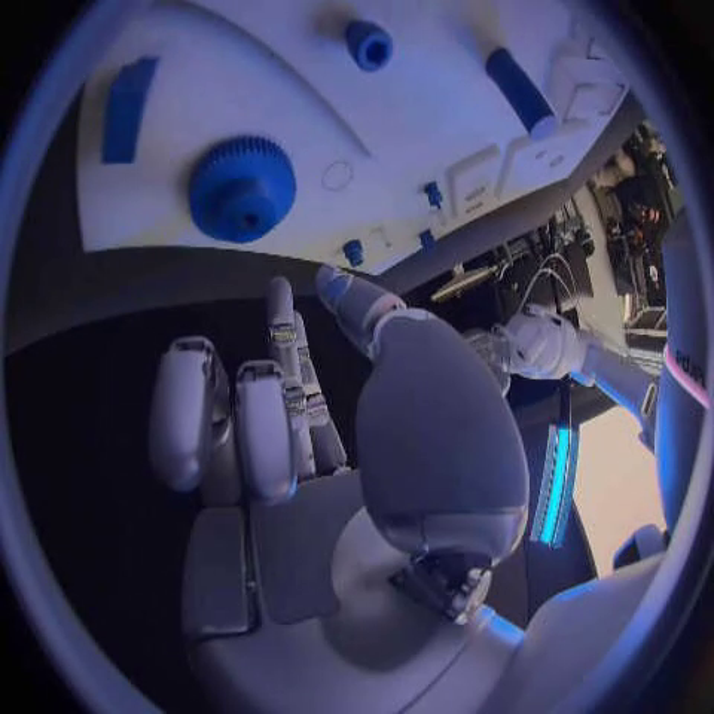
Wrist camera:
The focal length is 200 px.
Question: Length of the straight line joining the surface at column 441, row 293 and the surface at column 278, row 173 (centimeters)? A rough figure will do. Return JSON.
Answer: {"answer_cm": 181}

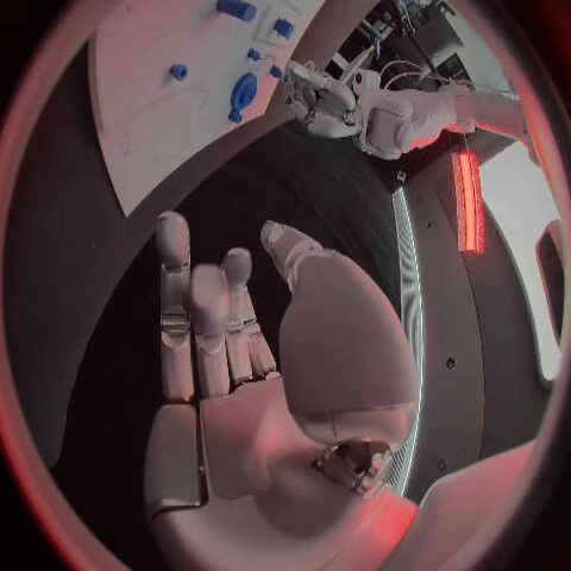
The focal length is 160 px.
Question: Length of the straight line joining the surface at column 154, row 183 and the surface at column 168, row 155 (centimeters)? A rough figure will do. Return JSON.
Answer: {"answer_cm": 4}

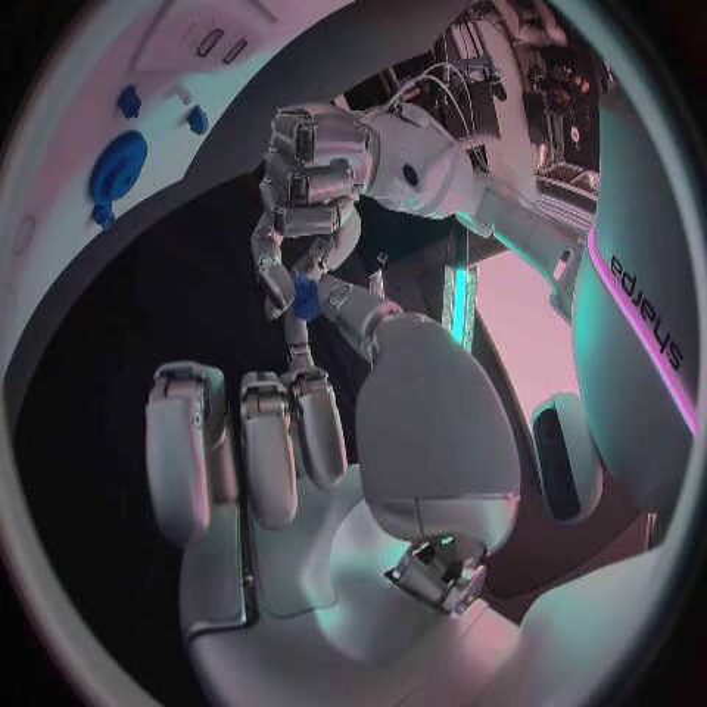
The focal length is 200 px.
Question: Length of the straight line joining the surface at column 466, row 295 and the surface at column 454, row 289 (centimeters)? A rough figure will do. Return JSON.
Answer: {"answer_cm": 5}

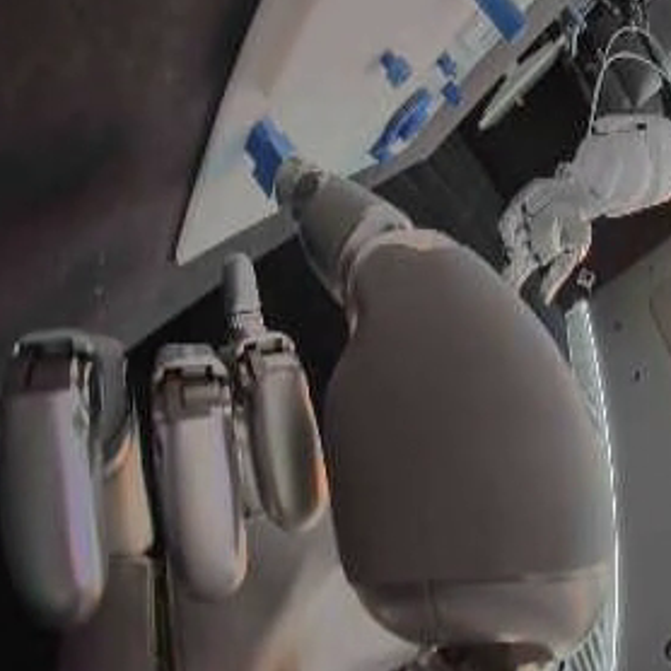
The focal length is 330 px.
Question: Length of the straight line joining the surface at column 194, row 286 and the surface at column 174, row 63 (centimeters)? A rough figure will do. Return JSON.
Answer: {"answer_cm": 18}

